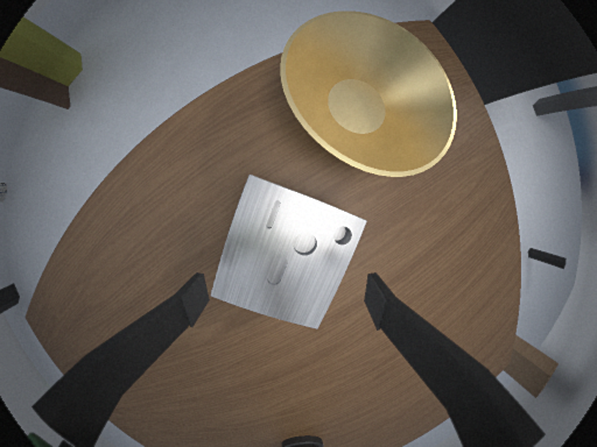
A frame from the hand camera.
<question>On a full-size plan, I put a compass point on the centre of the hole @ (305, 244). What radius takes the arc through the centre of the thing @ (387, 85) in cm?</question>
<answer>Roughly 15.3 cm</answer>
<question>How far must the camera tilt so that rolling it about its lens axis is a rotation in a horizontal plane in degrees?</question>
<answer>Roughly 10°</answer>
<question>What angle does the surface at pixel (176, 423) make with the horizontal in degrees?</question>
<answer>Roughly 0°</answer>
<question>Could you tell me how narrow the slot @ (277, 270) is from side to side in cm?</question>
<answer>Roughly 1.1 cm</answer>
